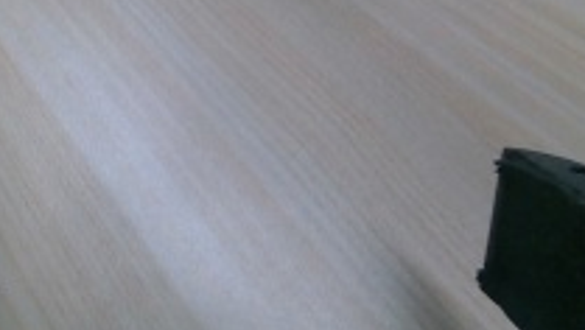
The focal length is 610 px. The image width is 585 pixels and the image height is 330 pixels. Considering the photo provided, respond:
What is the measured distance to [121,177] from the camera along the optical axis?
128 millimetres

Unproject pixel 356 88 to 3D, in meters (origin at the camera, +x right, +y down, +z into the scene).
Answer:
(0.014, -0.018, 0.148)

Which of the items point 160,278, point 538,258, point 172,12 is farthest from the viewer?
point 172,12

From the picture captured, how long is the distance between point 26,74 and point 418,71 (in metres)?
0.095

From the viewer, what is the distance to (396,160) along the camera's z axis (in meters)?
0.139

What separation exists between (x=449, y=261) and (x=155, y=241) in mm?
58

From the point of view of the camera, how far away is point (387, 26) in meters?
0.159

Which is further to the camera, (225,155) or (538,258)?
(225,155)

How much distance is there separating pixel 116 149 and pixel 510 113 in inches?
3.55

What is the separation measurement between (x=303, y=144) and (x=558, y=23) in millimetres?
76

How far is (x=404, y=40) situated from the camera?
0.515 feet

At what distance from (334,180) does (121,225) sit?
0.046 meters

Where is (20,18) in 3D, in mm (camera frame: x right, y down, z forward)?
(-70, -38, 148)

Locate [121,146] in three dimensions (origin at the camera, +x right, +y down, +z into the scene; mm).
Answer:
(-38, -4, 132)

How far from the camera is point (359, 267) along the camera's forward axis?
0.410 feet

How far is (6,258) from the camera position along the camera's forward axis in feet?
0.380

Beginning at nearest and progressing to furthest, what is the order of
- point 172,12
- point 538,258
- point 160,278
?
point 538,258, point 160,278, point 172,12

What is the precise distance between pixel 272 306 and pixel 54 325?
0.042 meters

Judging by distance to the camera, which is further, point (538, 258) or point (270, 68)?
point (270, 68)

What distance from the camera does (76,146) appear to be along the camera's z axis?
0.429 feet

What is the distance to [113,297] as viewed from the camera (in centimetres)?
11.5

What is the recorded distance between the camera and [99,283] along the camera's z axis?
0.116 meters

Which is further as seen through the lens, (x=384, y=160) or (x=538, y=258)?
(x=384, y=160)
